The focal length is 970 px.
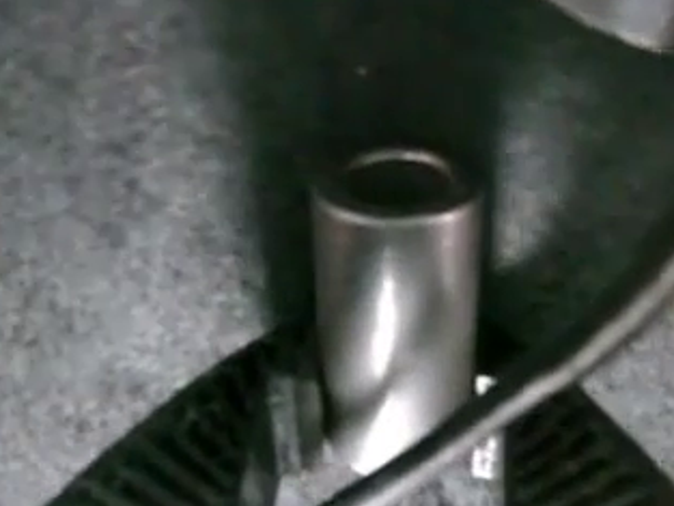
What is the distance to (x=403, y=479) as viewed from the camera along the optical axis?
118 millimetres

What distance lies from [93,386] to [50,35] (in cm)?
5.6

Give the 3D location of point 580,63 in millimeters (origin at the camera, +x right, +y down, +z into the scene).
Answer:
(30, -23, 116)

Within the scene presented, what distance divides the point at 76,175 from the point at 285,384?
0.136 ft

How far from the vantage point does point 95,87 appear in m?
0.129

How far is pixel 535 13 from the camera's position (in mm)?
114

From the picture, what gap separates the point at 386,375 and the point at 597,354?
28mm

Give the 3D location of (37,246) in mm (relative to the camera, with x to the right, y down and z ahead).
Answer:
(-43, -1, 144)

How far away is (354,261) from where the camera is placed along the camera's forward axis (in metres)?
0.113

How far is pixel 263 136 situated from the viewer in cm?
12.9

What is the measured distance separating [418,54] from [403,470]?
51 mm

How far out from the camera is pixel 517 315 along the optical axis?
0.447 feet

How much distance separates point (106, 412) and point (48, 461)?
0.016m

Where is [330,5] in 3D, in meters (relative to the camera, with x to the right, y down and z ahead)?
(-0.001, -0.030, 0.118)

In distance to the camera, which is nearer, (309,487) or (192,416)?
(192,416)

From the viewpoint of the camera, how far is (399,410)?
0.399 feet

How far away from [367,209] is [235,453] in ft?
0.100

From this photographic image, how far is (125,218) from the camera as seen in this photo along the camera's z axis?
139 millimetres

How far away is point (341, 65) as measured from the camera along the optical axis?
0.122 m
